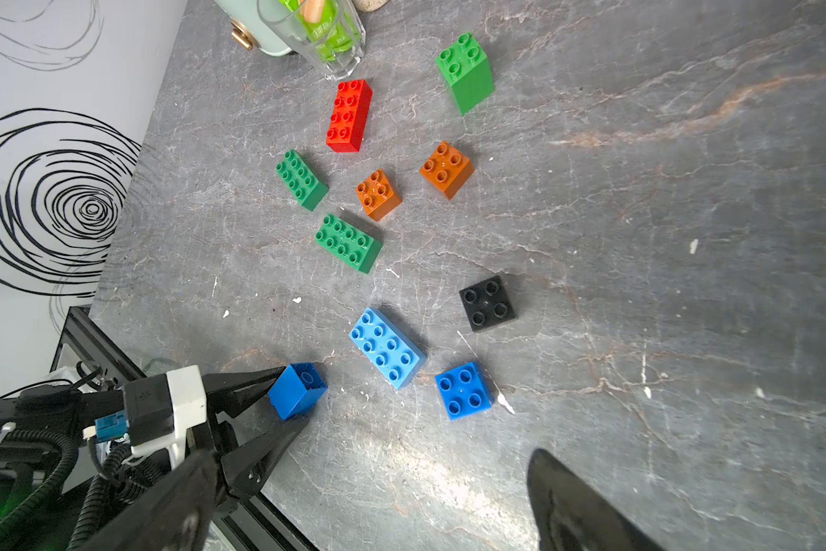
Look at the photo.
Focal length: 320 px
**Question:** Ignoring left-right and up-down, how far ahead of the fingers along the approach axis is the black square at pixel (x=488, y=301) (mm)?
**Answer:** Depth-wise, along the approach, the black square at pixel (x=488, y=301) lies in front of the fingers by 143 millimeters.

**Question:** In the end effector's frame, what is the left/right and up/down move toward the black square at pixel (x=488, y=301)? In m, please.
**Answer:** To center the black square at pixel (x=488, y=301) on the tool axis, the gripper moves 0.085 meters to the right and 0.028 meters down.

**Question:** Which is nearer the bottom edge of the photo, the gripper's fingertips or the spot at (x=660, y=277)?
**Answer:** The gripper's fingertips are nearer the bottom of the photo than the spot at (x=660, y=277).

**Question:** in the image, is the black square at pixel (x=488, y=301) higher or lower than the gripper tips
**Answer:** In the image, the black square at pixel (x=488, y=301) appears higher than the gripper tips.

